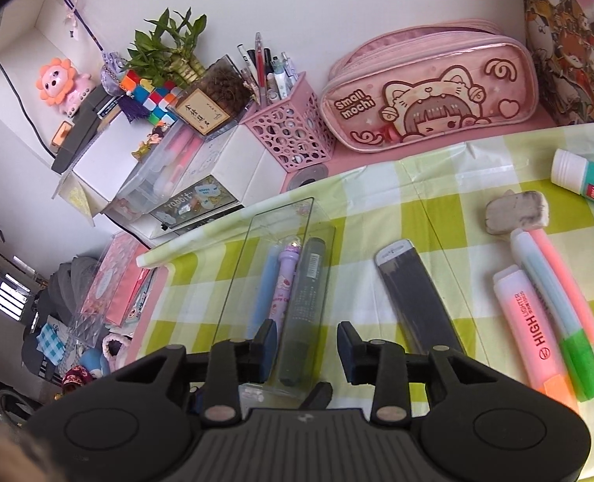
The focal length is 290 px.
**Quick one: depth of pixel x=135, y=375? Use m. A rough figure will do.**
0.07 m

**Quick one: depth of pixel x=526, y=343? Use m. A rough figure will do.**
0.12 m

**Quick one: depth of pixel x=312, y=367? Use m. A rough figure will do.**
0.20 m

**Quick one: depth of pixel x=497, y=293? Use m. A rough figure will do.**
0.15 m

**Quick one: depth of pixel x=527, y=362? Use m. A rough figure will do.**
0.11 m

**Quick one: depth of pixel x=135, y=185? Use m. A rough figure will do.**
0.30 m

**Please tell me the depth of pixel x=291, y=383 as seen from the camera. Use m. A rough figure will do.**
0.19 m

